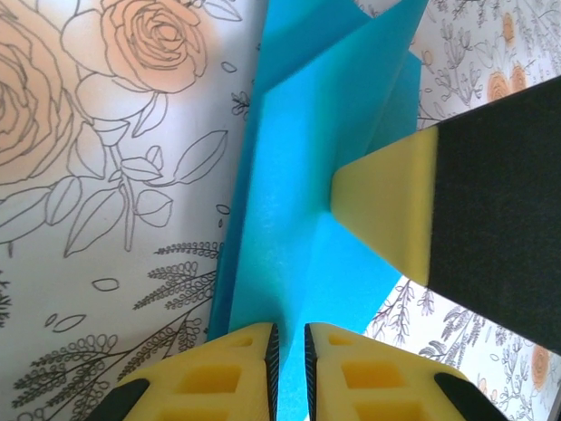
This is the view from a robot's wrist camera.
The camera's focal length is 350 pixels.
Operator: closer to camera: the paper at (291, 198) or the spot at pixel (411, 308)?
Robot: the paper at (291, 198)
